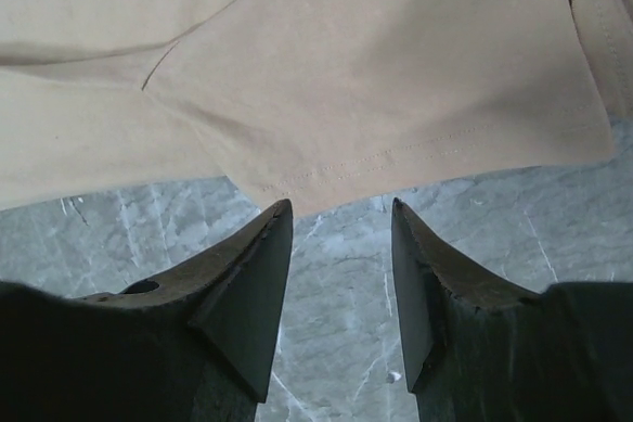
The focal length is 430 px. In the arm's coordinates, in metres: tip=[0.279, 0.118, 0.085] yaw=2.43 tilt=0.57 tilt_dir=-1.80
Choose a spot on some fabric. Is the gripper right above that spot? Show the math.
Fabric: at (328, 53)
Where the gripper would land: (389, 143)
Gap right in the image ≈ -0.031 m
Gap up in the image ≈ 0.045 m
Image right, in the arm's axes = (cos(yaw), sin(yaw)) = (cos(2.43), sin(2.43)) = (-0.757, 0.653)
Image up, in the arm's axes = (-sin(yaw), cos(yaw)) = (-0.653, -0.757)
Move = gap right · image right + gap up · image up = -0.031 · (-0.757, 0.653) + 0.045 · (-0.653, -0.757) = (-0.006, -0.054) m
Goal = tip + move = (0.279, 0.118) + (-0.006, -0.054) = (0.273, 0.064) m
Length of the move = √((-0.006)² + (-0.054)²) = 0.054 m
Lined up (within 0.02 m)? 0.054 ≥ 0.02, so no
